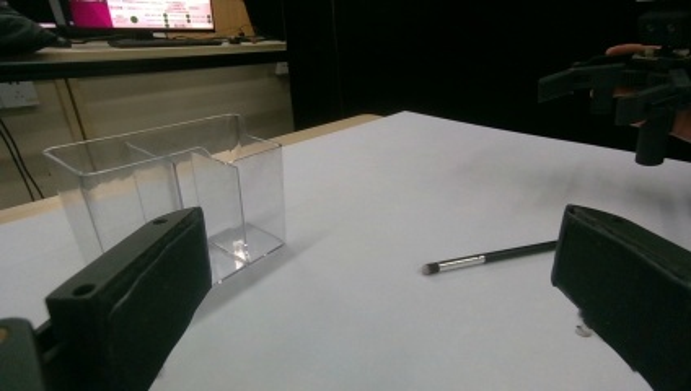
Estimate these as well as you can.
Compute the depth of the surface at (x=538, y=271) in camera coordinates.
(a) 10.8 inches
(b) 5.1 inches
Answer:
a
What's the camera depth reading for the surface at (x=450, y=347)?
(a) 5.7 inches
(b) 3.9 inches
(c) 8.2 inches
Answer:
c
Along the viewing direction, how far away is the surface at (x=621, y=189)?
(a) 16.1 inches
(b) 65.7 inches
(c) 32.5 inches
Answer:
a
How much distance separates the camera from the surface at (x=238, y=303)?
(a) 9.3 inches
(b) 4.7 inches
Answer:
a
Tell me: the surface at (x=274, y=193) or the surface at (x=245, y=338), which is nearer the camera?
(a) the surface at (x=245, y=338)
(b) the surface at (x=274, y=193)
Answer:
a
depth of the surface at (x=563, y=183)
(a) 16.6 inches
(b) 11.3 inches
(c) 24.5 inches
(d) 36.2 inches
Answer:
a
